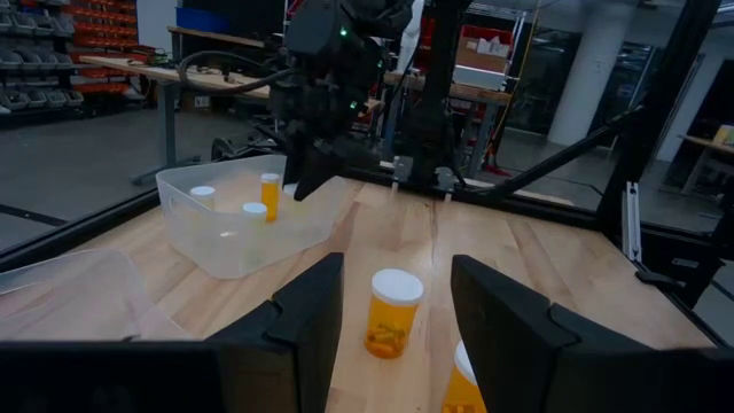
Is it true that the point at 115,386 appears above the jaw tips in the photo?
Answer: No
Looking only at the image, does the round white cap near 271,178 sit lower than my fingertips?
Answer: No
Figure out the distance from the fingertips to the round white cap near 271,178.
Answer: About 44.6 cm
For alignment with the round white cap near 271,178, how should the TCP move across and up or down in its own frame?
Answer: 15.1 cm left, then 8.1 cm down
